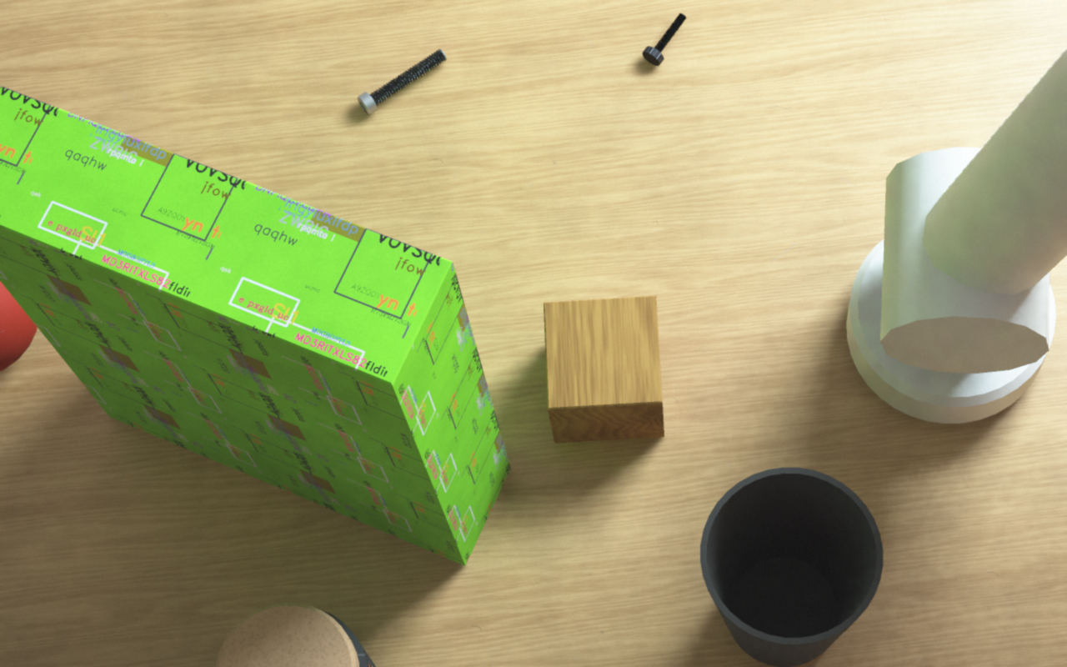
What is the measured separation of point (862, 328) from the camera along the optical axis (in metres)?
1.14

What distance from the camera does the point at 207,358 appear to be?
97.1 centimetres

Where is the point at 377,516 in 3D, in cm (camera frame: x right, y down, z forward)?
(-7.9, 9.2, 112.7)

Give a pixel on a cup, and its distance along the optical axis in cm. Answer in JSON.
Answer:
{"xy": [790, 563], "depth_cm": 113.2}

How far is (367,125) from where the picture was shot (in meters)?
1.24

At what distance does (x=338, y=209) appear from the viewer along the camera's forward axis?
1222 millimetres

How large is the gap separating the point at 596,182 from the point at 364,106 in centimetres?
13.5

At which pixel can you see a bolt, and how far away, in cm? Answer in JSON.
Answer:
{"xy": [656, 51], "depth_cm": 122.9}

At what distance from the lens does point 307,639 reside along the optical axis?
1038 millimetres

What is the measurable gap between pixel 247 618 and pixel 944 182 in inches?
15.28

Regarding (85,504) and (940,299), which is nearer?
(940,299)

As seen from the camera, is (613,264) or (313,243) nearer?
(313,243)

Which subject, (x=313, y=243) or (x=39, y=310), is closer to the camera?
(x=313, y=243)

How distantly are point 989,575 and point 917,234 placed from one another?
0.19 m

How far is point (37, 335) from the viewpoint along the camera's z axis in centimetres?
120.9

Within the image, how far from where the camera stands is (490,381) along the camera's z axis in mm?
1182

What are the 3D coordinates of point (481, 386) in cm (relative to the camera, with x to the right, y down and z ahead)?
(-2.4, 2.4, 102.7)

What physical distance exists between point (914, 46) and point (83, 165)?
1.678ft

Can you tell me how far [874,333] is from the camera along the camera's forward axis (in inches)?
44.83
